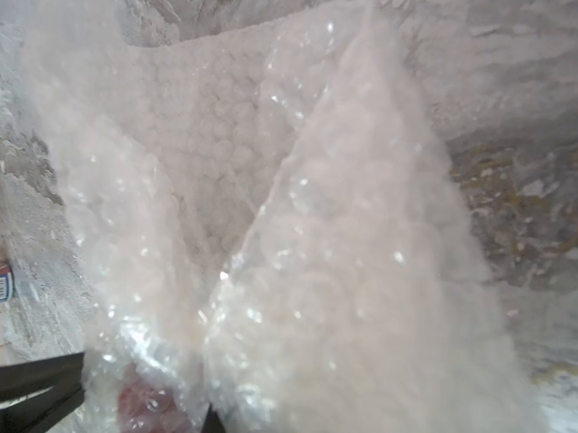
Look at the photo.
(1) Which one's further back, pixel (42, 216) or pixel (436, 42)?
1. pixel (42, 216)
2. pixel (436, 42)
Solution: 1.
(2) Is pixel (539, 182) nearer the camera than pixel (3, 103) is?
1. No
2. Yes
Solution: 2.
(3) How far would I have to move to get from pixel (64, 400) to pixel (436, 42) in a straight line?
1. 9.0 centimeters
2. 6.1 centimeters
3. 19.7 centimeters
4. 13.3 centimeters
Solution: 3.
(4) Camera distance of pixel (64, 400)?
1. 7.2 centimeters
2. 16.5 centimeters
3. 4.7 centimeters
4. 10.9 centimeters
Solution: 4.
